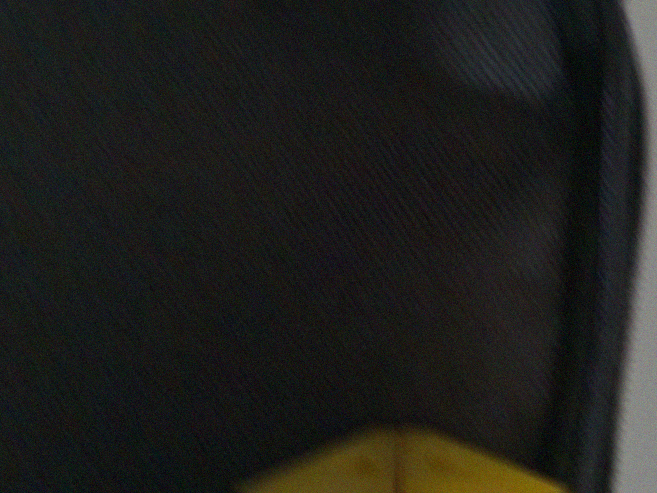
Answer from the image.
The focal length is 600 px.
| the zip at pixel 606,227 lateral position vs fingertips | Right by 34 mm. |
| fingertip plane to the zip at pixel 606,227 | 21 mm. |
